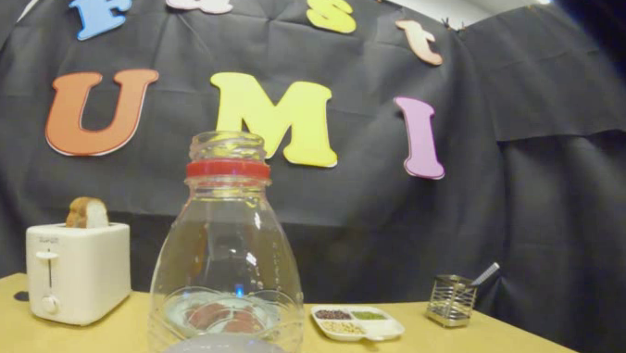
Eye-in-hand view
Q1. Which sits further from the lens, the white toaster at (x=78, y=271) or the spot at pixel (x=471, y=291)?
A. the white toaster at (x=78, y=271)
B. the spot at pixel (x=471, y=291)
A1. B

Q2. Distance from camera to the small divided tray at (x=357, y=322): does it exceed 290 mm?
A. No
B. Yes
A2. B

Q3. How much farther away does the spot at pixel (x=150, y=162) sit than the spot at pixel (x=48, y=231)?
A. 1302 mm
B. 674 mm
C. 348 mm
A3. C

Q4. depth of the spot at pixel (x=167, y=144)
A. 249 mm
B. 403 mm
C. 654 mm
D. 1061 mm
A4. C

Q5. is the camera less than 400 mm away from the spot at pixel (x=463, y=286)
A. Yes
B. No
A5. B

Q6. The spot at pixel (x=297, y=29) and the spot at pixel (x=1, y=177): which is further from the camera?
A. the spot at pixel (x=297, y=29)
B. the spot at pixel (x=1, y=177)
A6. A

